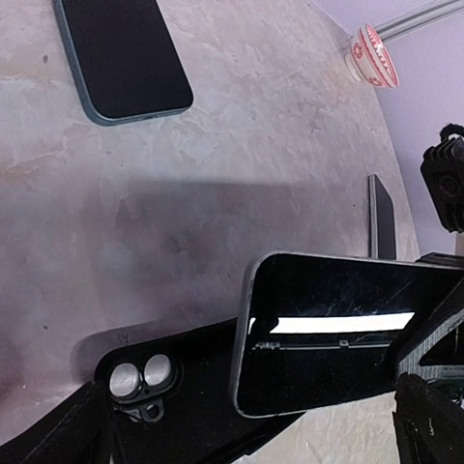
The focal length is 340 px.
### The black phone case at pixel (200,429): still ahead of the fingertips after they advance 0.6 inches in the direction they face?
yep

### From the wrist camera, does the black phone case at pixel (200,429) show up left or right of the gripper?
left

